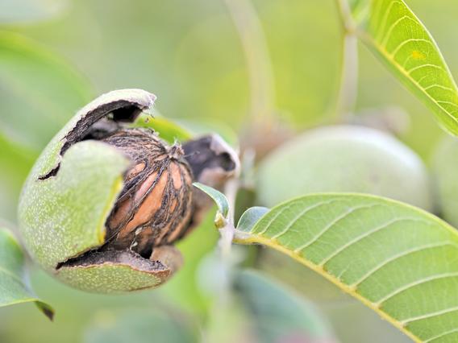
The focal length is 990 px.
* **approx. length of the small green leaf at pixel x=215, y=198:** 1.1 cm.
* **the small green leaf at pixel x=215, y=198 z-depth:** 23.3 cm.
